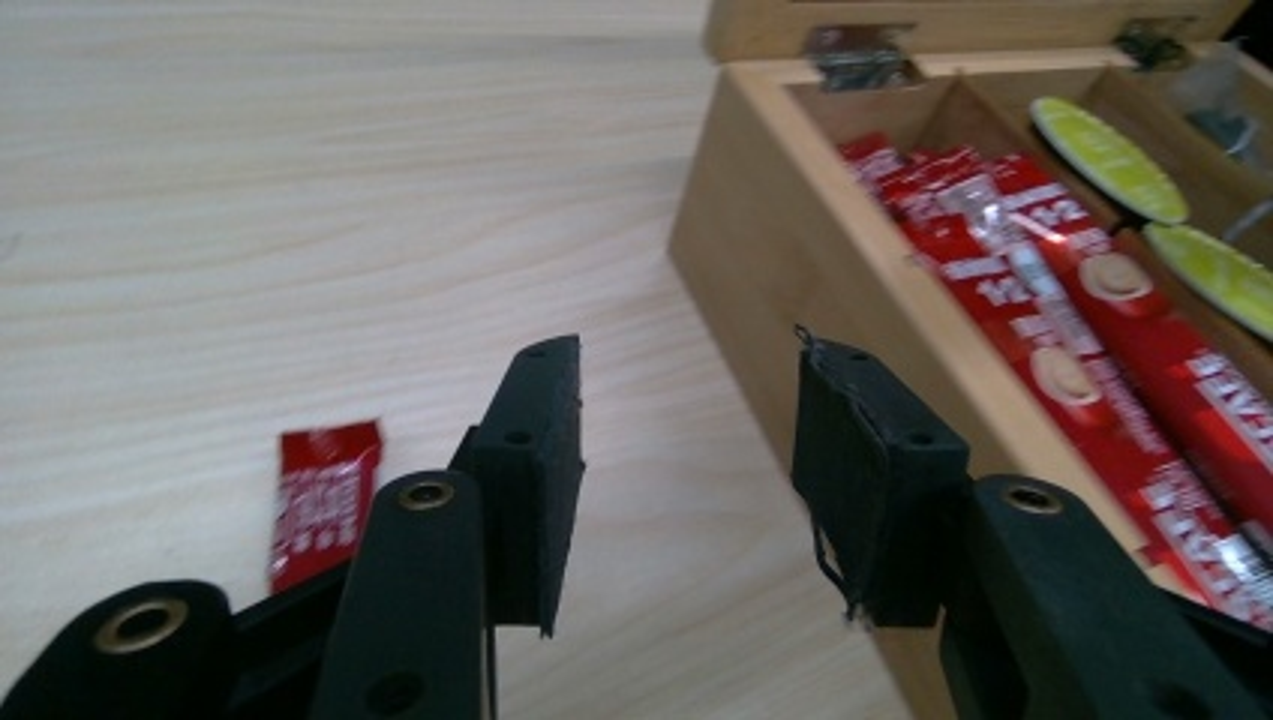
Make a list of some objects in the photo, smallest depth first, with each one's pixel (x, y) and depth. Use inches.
red coffee packet: [325, 475]; 6.0 in
green lime slice: [1235, 283]; 6.3 in
red coffee packet: [908, 193]; 6.9 in
wooden box: [773, 232]; 6.9 in
green lime slice: [1103, 154]; 7.2 in
red coffee packet: [869, 157]; 7.9 in

